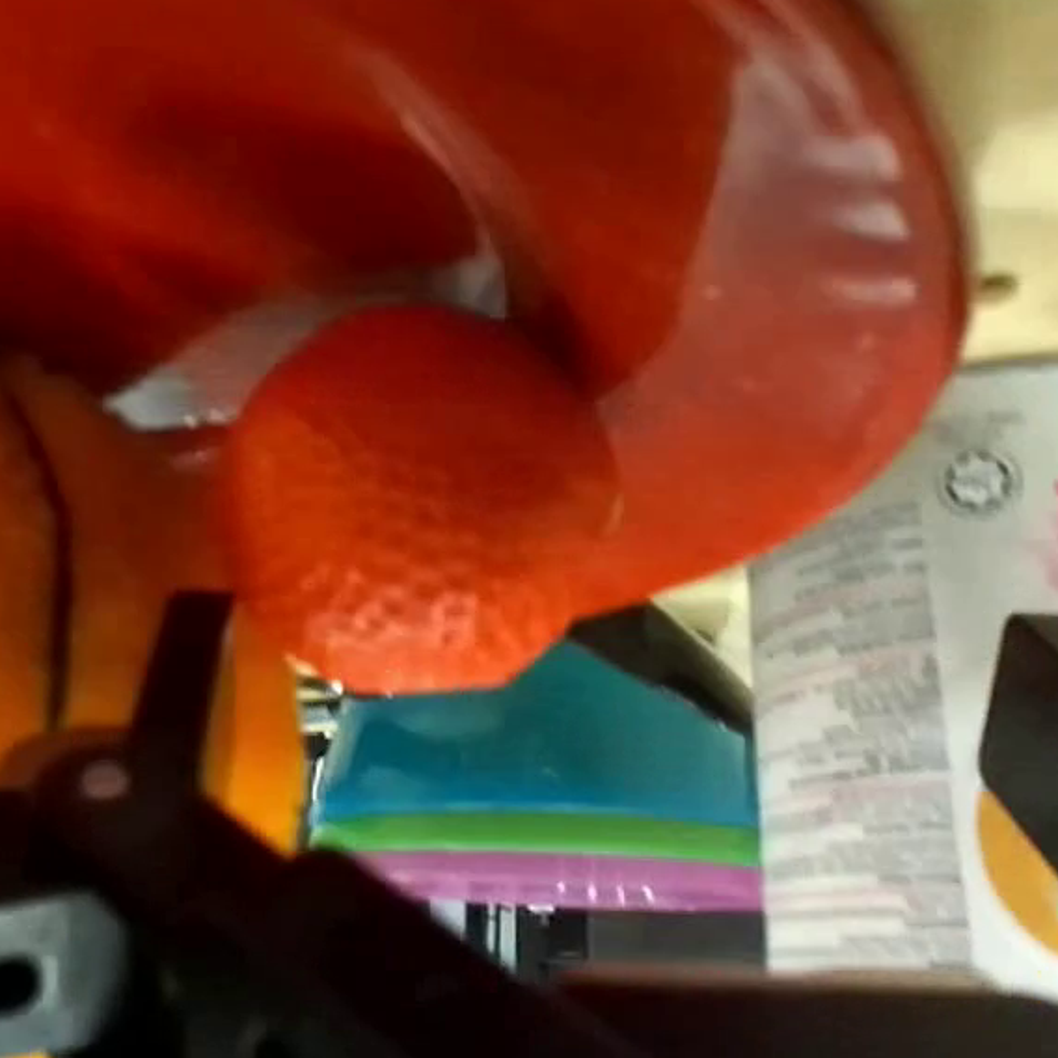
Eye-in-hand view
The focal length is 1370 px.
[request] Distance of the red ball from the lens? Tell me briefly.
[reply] The distance from the camera to the red ball is 134 mm.
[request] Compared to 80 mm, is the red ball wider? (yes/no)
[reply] No.
